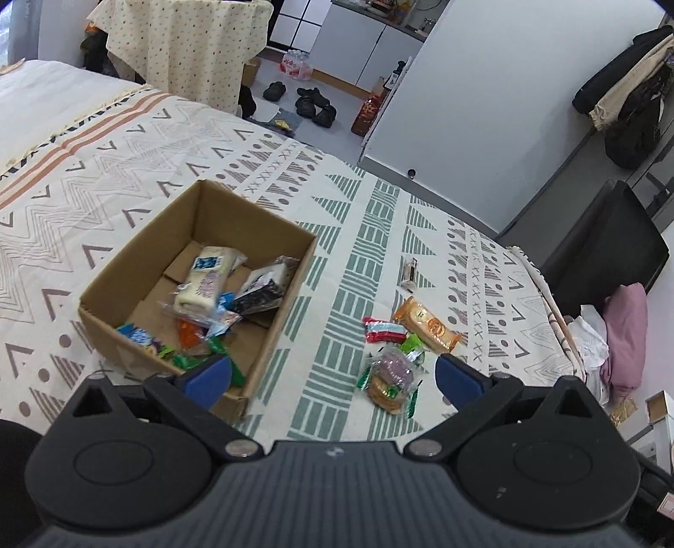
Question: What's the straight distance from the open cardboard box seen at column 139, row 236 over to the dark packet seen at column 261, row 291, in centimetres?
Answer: 13.0 centimetres

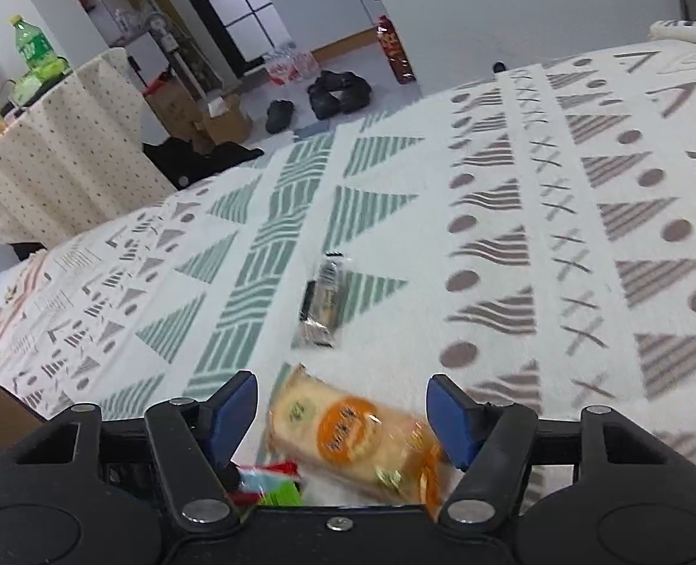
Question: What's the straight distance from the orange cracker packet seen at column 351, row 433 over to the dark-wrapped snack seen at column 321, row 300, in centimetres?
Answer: 9.7 centimetres

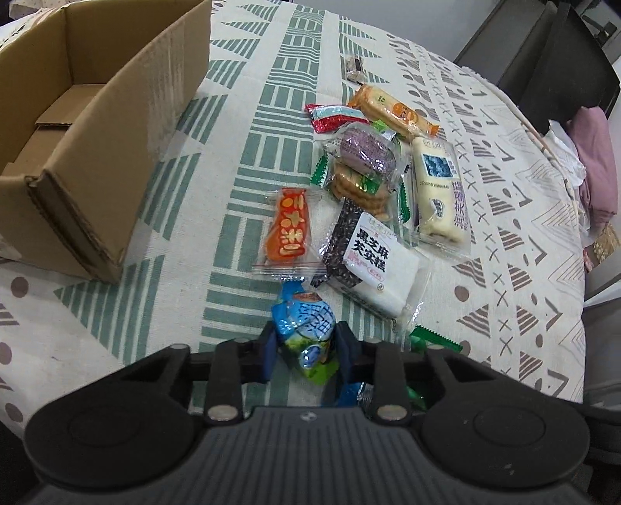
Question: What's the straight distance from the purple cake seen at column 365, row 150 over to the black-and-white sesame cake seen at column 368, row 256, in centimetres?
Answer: 7.7 centimetres

